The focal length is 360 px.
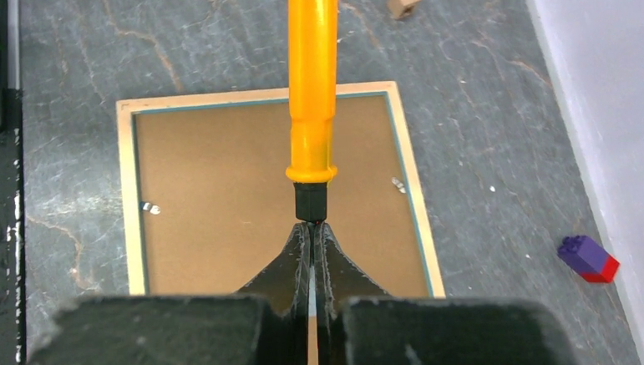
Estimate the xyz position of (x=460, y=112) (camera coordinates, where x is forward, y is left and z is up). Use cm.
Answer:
(50.5, -19.2, 9.7)

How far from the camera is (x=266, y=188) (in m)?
0.414

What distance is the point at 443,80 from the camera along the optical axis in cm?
51.2

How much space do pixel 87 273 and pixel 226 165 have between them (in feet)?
0.595

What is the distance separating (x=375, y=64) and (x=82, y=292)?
0.440m

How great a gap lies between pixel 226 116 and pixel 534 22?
1.645ft

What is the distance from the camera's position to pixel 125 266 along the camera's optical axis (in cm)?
37.4

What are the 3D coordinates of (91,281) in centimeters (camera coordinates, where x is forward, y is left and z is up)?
(36.5, 23.8, -10.2)

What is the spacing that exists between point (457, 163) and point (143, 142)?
0.390 m

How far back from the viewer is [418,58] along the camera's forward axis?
51.3 cm

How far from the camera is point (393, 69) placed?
50.0cm

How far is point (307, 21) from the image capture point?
0.115 metres

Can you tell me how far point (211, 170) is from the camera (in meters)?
0.407

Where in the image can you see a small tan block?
[403,1]

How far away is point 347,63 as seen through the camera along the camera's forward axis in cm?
48.7

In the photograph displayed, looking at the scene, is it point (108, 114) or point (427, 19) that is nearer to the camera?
point (108, 114)

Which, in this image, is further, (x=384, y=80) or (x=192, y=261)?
(x=384, y=80)

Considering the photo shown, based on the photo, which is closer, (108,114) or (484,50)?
(108,114)
